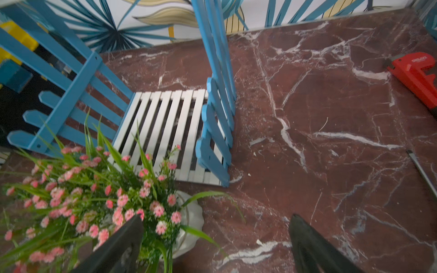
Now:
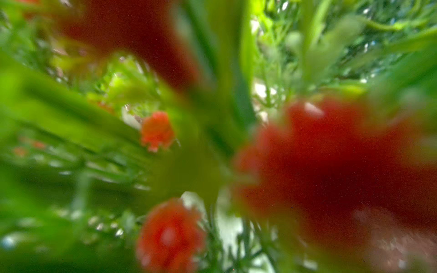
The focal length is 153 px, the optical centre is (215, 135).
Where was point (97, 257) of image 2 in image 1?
on the gripper
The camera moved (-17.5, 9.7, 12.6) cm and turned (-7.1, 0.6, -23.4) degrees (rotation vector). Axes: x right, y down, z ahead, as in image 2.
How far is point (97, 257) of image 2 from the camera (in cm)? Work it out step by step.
Same point in image 1: it moves with the camera, so can't triangulate
Depth: about 6.2 cm
